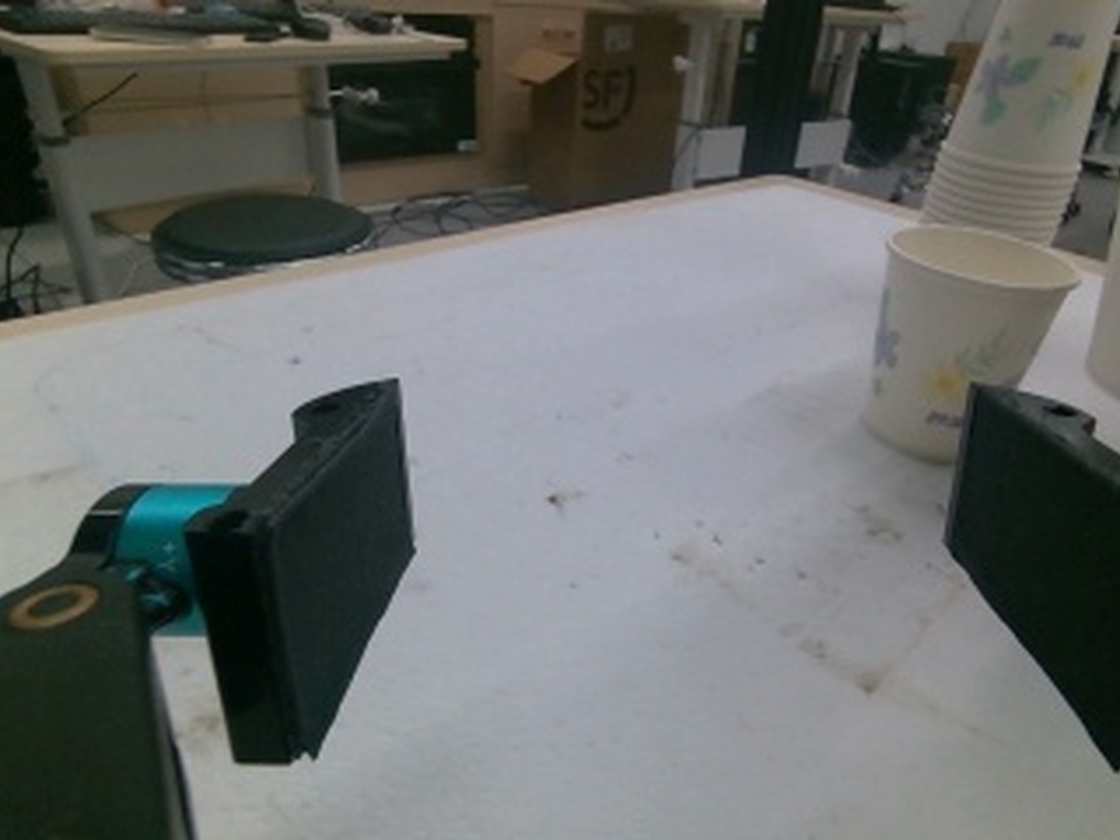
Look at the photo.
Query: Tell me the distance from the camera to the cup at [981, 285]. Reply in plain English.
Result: Approximately 10.5 inches.
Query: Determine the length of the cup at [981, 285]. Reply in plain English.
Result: Around 3.9 inches long.
